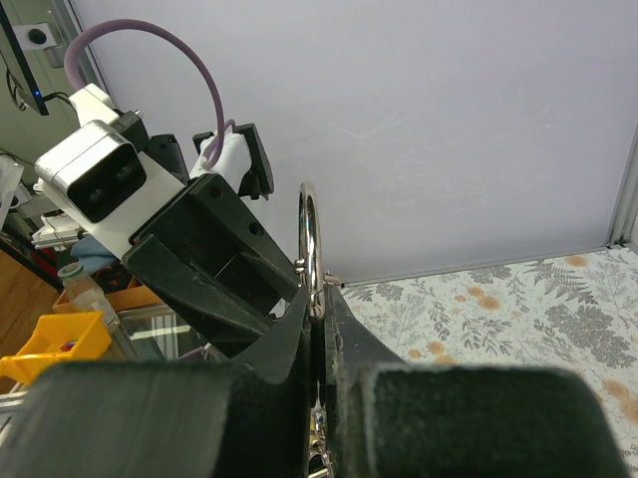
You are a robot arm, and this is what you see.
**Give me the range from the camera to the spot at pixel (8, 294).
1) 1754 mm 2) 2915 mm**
1

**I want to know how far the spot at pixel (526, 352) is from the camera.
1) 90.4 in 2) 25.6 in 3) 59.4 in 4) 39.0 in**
2

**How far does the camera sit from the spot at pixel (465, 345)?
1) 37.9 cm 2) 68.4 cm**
2

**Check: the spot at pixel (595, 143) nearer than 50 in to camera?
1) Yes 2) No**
1

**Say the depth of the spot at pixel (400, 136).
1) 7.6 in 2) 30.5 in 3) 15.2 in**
2

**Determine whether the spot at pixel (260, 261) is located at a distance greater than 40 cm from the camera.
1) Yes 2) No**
2

